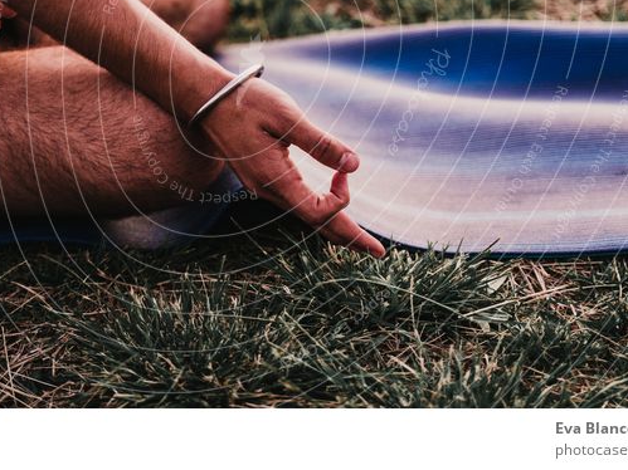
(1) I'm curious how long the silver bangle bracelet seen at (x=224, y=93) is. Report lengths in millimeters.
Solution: About 68 mm
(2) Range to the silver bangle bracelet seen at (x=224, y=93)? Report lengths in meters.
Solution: About 0.942 m
